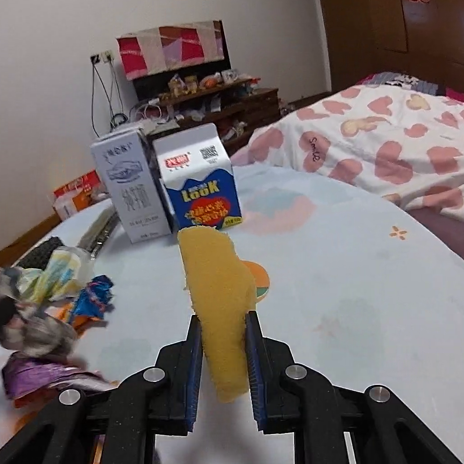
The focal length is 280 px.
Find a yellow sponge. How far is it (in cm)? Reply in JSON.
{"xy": [222, 287], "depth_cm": 11.9}
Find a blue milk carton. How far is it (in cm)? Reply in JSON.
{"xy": [192, 159], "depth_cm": 27.5}
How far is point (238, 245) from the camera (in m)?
0.282
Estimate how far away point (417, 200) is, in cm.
52.2
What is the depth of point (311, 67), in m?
2.977
